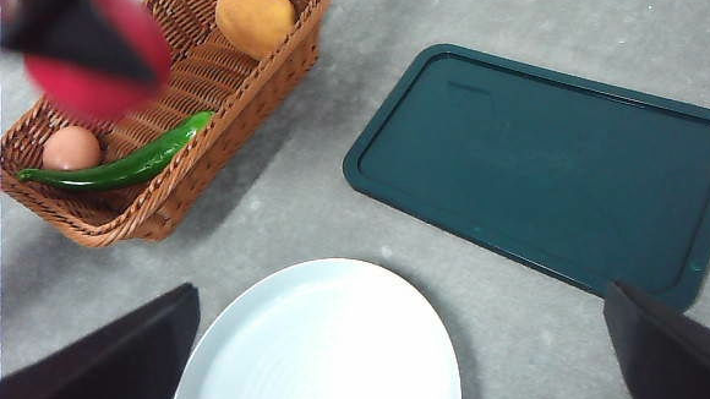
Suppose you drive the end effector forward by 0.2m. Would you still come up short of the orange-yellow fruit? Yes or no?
yes
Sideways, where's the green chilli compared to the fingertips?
That's 0.231m to the left.
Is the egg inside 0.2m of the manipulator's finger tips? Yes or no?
no
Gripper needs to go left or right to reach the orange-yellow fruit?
That's left.
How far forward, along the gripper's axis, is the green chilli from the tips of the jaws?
Still 0.325m.
